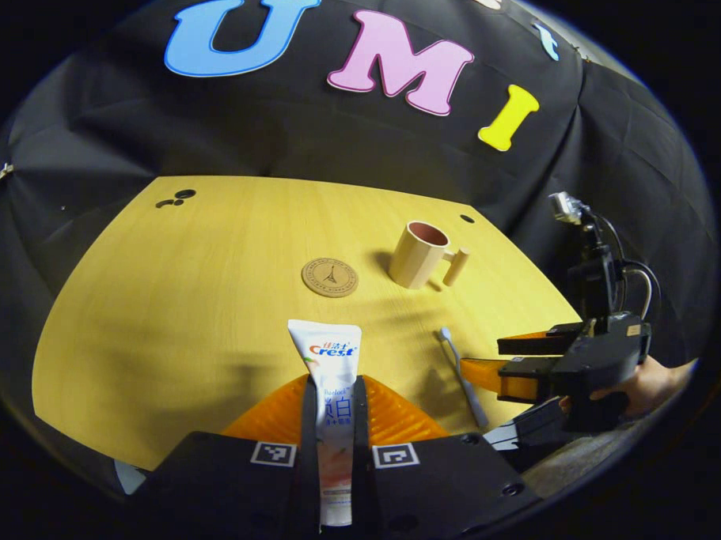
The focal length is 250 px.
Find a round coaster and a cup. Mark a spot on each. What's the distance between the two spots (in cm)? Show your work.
Round coaster: pixel (327, 273), depth ≈ 41.3 cm
Cup: pixel (419, 253), depth ≈ 38.5 cm
Gap in the image plane ≈ 14.9 cm
Depth gap = 41.3 − 38.5 = 2.8 cm
Total distance = √(gap in the image plane² + depth gap²) = √(14.9² + 2.8²) = 15.2 cm
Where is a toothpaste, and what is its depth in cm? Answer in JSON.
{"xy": [327, 342], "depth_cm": 13.3}
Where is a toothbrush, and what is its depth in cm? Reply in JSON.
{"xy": [446, 336], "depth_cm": 34.3}
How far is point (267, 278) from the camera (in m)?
0.37
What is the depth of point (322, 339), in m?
0.13
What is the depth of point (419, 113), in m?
0.52
